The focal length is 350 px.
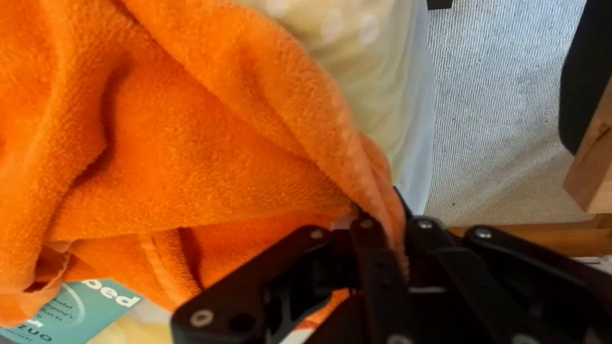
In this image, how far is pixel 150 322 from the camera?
40.8 centimetres

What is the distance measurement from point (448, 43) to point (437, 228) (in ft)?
3.233

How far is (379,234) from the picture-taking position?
12.2cm

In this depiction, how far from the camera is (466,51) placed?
3.200 feet

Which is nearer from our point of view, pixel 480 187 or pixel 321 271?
pixel 321 271

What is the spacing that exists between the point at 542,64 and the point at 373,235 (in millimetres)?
1111

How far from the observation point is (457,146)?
1140 millimetres

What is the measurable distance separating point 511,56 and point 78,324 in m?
1.116

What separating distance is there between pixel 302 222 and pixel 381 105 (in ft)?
0.358

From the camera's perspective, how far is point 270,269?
0.333 ft

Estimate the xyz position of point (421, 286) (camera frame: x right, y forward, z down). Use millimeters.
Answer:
(36, 111, 36)

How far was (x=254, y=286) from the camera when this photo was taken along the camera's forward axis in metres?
0.094

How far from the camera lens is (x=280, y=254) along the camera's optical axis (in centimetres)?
10.8

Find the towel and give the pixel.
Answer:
(191, 157)

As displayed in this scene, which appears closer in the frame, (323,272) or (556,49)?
(323,272)

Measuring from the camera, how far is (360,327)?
82mm

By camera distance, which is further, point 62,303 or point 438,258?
point 62,303

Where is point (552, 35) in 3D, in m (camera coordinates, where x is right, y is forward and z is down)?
(0.646, 0.930, -0.366)
